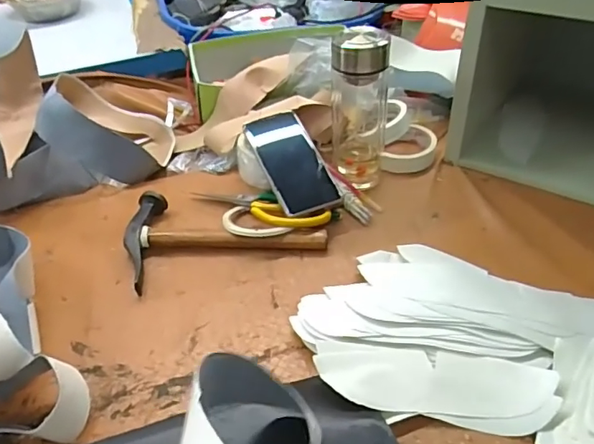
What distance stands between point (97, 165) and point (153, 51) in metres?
0.290

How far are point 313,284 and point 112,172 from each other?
1.099 ft

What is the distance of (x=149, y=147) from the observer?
32.40 inches

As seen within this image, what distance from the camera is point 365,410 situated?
0.434 metres

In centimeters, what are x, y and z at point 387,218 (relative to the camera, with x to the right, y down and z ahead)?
(11.3, -0.4, 64.3)

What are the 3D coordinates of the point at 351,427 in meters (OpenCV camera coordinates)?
(0.044, 0.168, 0.421)

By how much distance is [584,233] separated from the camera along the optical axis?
0.589 m

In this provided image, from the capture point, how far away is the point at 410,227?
63.2 cm

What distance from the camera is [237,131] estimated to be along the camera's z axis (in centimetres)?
72.2

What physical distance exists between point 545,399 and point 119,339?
1.313ft

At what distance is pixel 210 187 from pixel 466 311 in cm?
38.4

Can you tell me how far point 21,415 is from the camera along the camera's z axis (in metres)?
0.468

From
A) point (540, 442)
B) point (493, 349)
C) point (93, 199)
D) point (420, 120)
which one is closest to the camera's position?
point (540, 442)

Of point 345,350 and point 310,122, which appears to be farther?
point 310,122

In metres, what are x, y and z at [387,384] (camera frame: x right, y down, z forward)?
(0.078, 0.140, 0.446)

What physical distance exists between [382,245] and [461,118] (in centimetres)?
20.7

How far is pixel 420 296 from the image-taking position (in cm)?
49.9

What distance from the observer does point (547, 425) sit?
42.2 centimetres

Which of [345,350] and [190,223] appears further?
[190,223]

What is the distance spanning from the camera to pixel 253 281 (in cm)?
57.6

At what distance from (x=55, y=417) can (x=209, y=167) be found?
1.321ft

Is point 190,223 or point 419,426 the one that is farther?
point 190,223

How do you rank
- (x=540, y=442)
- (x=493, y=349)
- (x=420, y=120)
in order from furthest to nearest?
(x=420, y=120) → (x=493, y=349) → (x=540, y=442)
